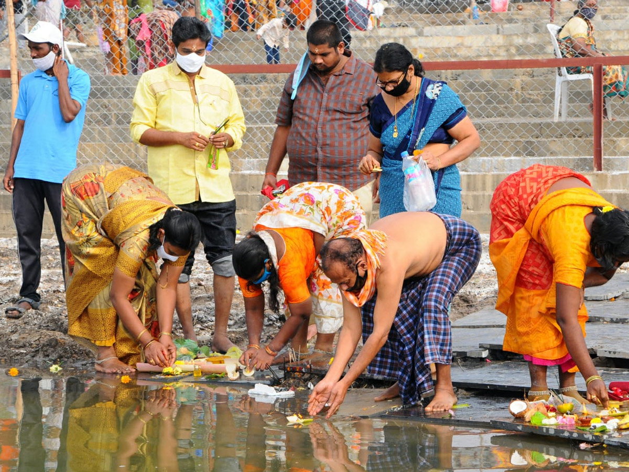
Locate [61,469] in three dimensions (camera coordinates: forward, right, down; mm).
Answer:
(6867, -1024, 944)

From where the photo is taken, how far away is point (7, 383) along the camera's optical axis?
397 inches

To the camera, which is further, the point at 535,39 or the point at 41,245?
the point at 535,39

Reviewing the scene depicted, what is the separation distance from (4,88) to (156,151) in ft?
32.2

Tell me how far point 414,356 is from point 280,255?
106 centimetres

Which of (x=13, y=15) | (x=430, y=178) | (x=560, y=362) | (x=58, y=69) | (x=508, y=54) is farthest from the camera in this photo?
(x=508, y=54)

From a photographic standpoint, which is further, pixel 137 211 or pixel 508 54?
pixel 508 54

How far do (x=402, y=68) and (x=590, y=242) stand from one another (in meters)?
2.49

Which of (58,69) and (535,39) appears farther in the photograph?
(535,39)

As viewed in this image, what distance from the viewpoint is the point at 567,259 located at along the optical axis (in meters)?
7.18

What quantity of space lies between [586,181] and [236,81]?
48.3 ft

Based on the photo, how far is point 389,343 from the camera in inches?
346

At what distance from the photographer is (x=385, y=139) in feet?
32.7

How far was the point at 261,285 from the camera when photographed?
9.86 m

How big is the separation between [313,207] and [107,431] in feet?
7.11

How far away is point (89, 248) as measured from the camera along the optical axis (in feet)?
33.7

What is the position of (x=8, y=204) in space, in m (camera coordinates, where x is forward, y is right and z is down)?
(19.52, -3.52, -0.36)

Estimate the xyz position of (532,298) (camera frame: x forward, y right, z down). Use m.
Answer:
(7.85, 1.01, 0.29)

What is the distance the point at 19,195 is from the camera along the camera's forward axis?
1277 cm

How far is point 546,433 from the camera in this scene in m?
7.02

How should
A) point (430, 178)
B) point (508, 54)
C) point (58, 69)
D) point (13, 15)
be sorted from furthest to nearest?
point (508, 54) > point (13, 15) > point (58, 69) > point (430, 178)

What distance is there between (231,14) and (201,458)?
1529cm

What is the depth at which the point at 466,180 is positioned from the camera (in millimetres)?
18969
